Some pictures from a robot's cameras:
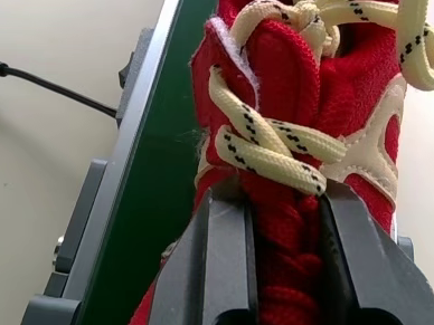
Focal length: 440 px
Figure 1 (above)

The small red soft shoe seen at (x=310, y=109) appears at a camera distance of 8.2 centimeters.
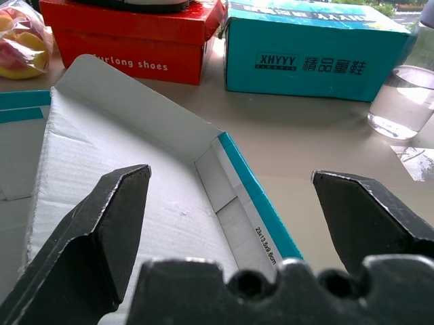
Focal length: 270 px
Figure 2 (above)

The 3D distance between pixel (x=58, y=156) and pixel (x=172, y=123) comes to 10.7 centimeters.
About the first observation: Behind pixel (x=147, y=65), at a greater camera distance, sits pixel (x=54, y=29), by 8.9 centimeters.
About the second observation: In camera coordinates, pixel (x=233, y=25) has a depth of 32.9 centimeters.
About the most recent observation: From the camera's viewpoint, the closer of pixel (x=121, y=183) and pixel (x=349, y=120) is pixel (x=121, y=183).
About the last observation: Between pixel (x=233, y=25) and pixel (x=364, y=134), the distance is 21.1 centimeters.
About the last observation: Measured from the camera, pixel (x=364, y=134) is 33.0 centimeters away.
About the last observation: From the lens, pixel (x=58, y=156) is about 11.8 centimeters away.
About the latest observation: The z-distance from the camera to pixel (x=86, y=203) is 6.6 centimeters.
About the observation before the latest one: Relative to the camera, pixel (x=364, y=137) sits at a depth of 9.3 centimeters.
